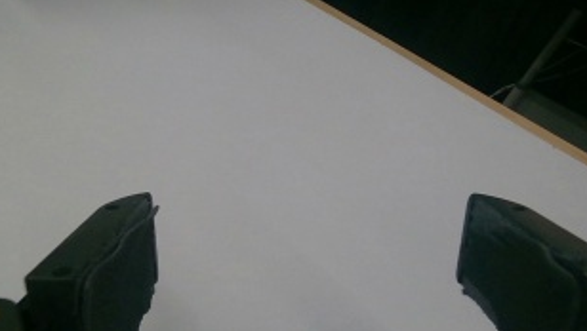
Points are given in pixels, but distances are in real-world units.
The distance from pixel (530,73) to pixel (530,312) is 65.5 inches.
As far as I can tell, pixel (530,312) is 3.0 inches from the camera.
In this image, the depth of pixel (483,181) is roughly 11.7 inches.
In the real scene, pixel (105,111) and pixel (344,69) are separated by 8.7 inches, point to point.
